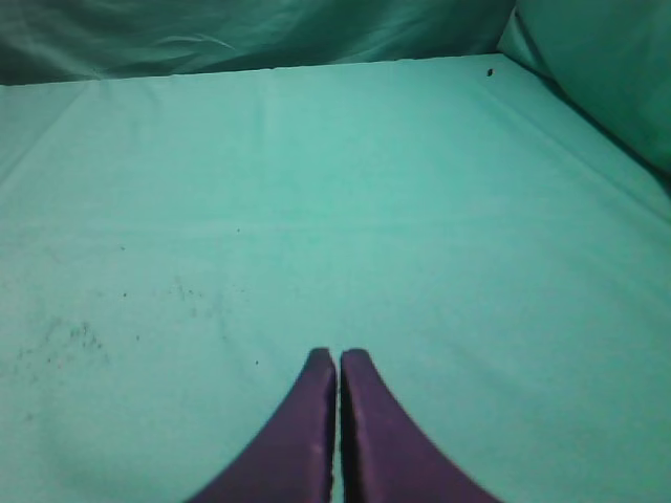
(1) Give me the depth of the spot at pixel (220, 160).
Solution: 0.490 meters.
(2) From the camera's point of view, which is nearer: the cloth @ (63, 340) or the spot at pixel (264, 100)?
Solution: The cloth @ (63, 340).
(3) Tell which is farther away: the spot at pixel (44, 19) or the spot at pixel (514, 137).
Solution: The spot at pixel (44, 19).
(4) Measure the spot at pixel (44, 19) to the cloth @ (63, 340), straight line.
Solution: 0.529 meters.
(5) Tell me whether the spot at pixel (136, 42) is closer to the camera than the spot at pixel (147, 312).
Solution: No.
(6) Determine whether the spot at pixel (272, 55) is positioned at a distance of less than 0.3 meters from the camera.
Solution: No.
